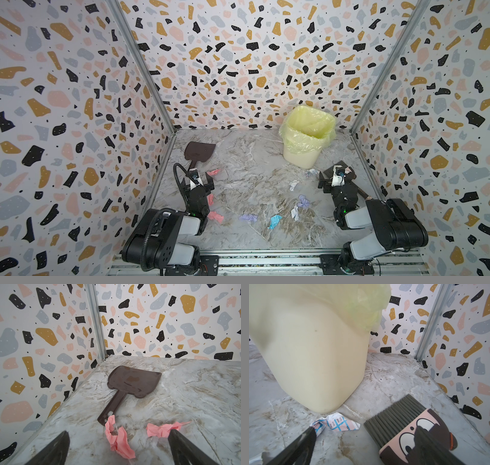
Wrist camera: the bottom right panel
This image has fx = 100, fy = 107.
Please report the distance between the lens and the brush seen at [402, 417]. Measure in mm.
around 224 millimetres
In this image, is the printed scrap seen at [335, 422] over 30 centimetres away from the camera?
no
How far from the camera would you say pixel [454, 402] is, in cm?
around 35 centimetres
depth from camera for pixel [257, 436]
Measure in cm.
around 17 centimetres
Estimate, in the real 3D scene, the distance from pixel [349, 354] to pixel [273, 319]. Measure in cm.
around 10 centimetres
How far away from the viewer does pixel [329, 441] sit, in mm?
around 177 millimetres
